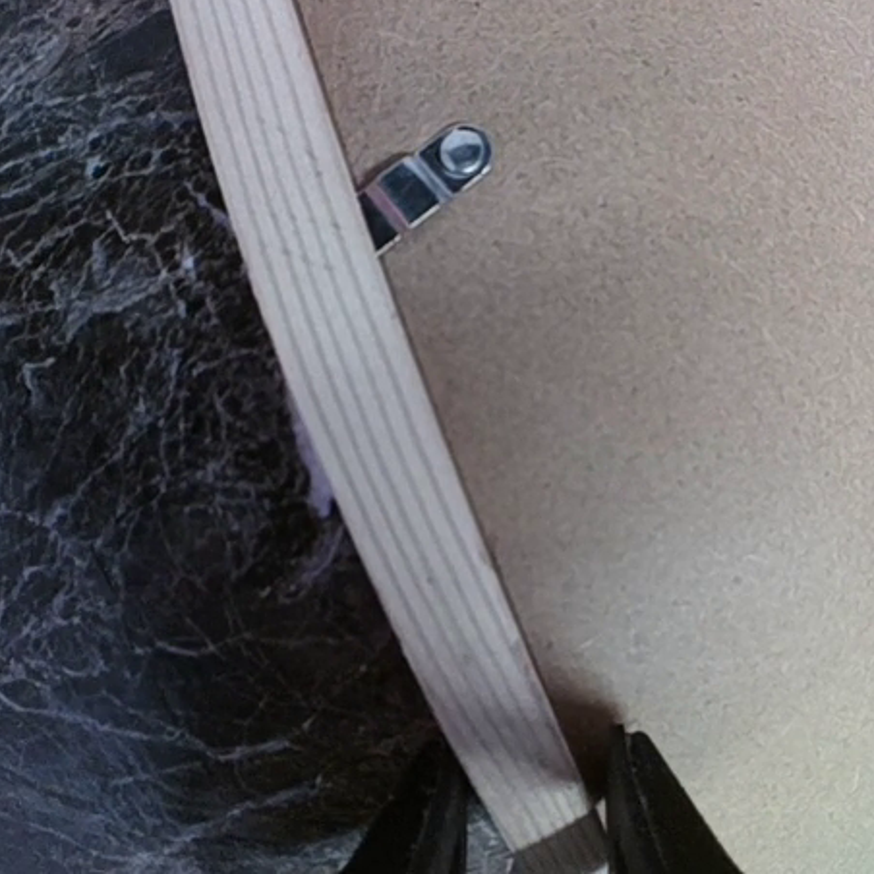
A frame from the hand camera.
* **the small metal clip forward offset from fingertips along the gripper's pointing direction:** 28mm.
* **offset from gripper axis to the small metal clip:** Left: 17mm / up: 80mm.
